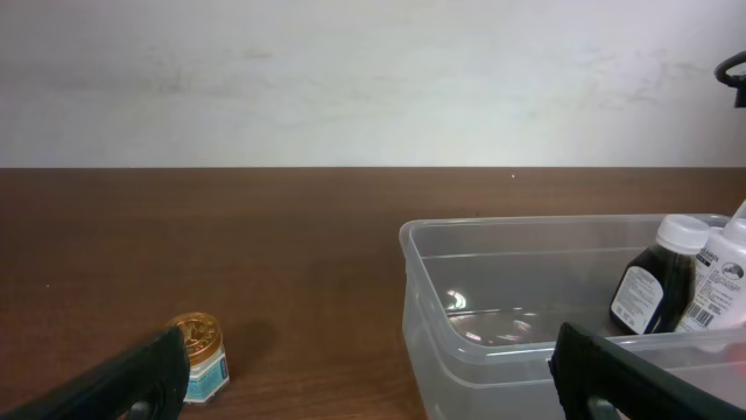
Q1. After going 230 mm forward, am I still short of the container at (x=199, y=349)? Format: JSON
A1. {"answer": false}

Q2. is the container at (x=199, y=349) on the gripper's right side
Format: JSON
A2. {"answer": false}

